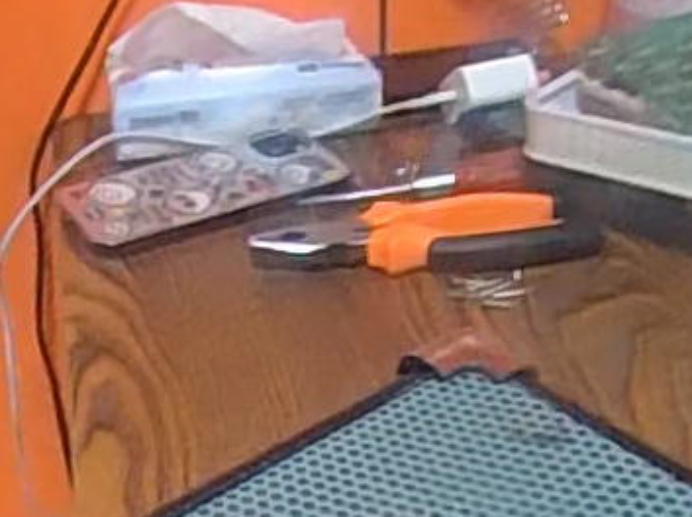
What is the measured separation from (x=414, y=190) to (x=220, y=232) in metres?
0.097

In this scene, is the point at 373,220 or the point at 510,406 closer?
the point at 510,406

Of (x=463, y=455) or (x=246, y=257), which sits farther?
(x=246, y=257)

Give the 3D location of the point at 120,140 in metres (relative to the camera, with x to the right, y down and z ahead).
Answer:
(-0.123, -0.065, 0.628)

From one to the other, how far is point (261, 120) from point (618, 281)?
0.709 feet

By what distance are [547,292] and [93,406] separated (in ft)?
0.645

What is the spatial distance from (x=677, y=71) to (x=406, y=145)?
18.0 centimetres

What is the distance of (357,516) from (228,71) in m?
0.402

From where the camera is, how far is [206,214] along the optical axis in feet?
1.867

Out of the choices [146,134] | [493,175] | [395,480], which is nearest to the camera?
[395,480]

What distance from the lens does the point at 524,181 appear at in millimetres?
545

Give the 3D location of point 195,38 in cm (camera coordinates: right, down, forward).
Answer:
(-8.2, -12.0, 63.1)

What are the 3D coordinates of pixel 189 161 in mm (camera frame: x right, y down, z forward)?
(-84, -52, 620)

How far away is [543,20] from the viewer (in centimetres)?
67.6

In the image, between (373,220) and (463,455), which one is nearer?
(463,455)

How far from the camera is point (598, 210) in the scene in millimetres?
522

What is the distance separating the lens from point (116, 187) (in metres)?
0.604

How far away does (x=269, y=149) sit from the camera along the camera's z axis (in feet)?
2.032

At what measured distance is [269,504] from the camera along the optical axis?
273 mm

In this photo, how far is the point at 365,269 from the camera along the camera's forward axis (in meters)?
0.528

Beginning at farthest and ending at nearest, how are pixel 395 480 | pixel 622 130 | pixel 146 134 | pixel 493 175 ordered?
1. pixel 146 134
2. pixel 493 175
3. pixel 622 130
4. pixel 395 480

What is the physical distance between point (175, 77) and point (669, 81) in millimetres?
264

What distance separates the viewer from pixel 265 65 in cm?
62.8
